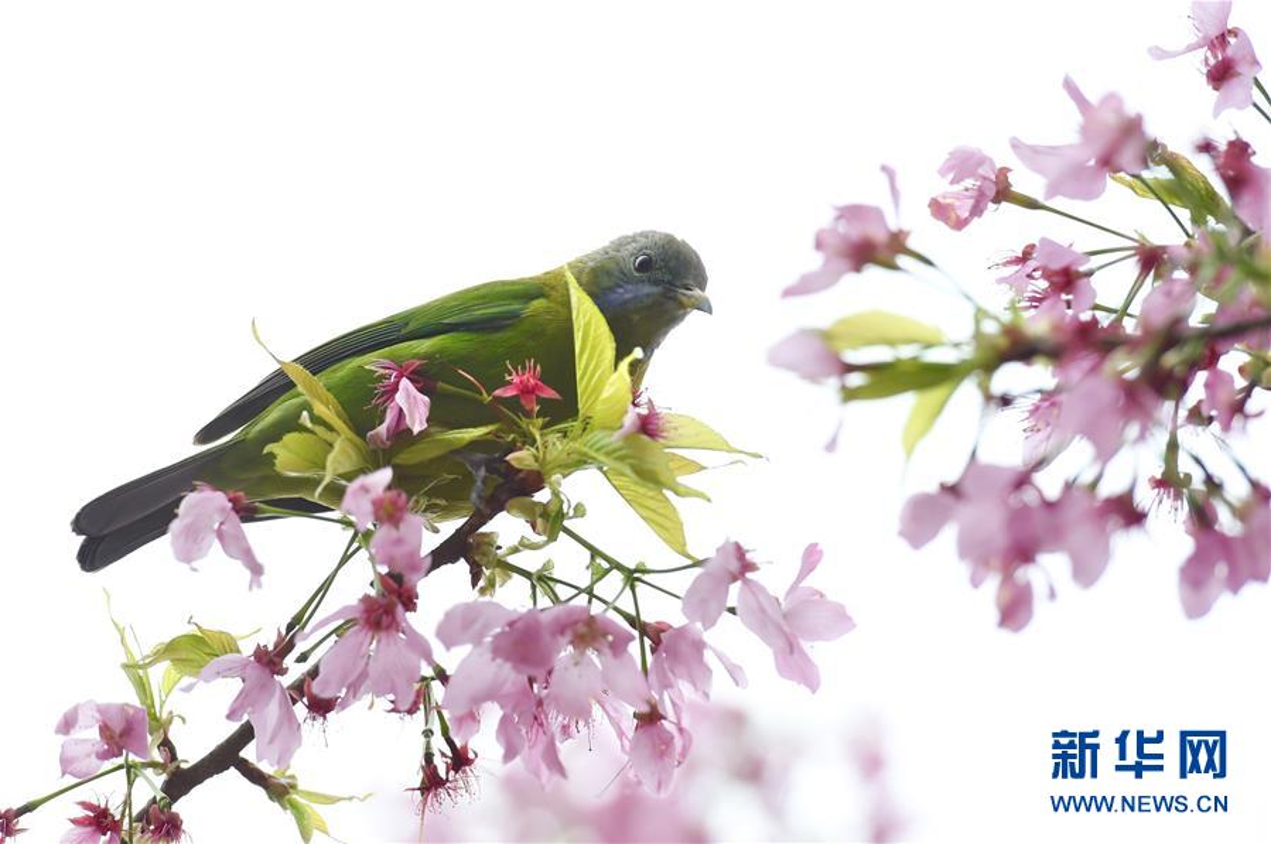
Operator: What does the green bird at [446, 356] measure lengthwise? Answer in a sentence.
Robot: Based on the photo, the length of the green bird at [446, 356] is estimated at 0.204 meters.
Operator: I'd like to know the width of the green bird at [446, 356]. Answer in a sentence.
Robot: In reality, the green bird at [446, 356] is 0.063 meters wide.
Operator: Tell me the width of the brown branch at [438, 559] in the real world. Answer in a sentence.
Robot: The brown branch at [438, 559] measures 0.008 meters across.
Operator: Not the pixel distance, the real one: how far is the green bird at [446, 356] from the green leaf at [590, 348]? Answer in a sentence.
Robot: The straight-line distance between the green bird at [446, 356] and the green leaf at [590, 348] is 0.157 meters.
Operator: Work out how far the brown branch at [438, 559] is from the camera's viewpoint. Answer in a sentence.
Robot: The brown branch at [438, 559] sits 0.452 meters from the camera.
